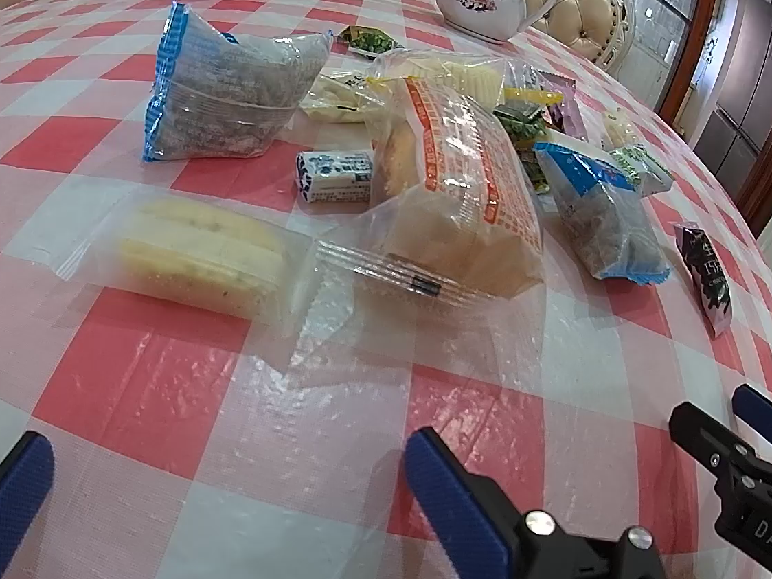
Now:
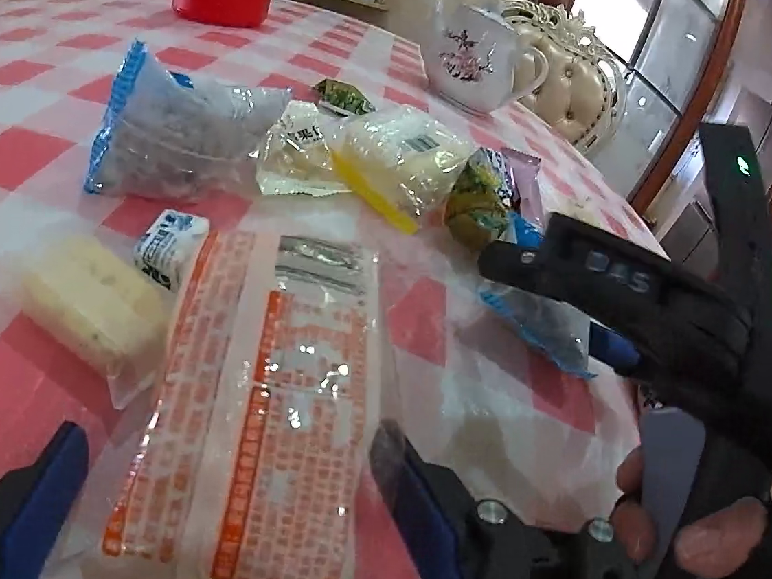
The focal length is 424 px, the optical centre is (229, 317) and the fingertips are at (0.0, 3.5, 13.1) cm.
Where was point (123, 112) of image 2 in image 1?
[174, 75]
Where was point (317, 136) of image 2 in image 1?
[358, 80]
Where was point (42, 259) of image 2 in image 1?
[133, 226]
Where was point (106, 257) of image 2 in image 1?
[200, 210]
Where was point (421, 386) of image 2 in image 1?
[521, 304]
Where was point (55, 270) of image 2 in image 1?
[154, 231]
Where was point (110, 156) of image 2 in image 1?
[168, 121]
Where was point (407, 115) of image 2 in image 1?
[438, 49]
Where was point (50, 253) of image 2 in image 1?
[138, 219]
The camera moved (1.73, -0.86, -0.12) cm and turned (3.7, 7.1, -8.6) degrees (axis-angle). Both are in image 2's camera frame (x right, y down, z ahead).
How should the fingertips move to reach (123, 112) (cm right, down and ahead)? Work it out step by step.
Same point in image 1: (174, 75)
Lens distortion: too large to triangulate
Estimated depth: about 16.5 cm
Right of the camera: about -4.6 cm
Down from the camera: about -8.9 cm
From the fingertips = (right, down, depth) - fingertips = (-4.6, -8.9, 16.5) - (0.0, 3.5, 13.1) = (-4.6, -12.4, 3.4) cm
Between the fingers? no
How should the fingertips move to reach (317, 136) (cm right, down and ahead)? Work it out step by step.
Same point in image 1: (358, 80)
Lens distortion: too large to triangulate
Estimated depth: about 23.2 cm
Right of the camera: about 5.2 cm
Down from the camera: about -10.8 cm
From the fingertips = (right, down, depth) - fingertips = (5.2, -10.8, 23.2) - (0.0, 3.5, 13.1) = (5.2, -14.3, 10.1) cm
Between the fingers? no
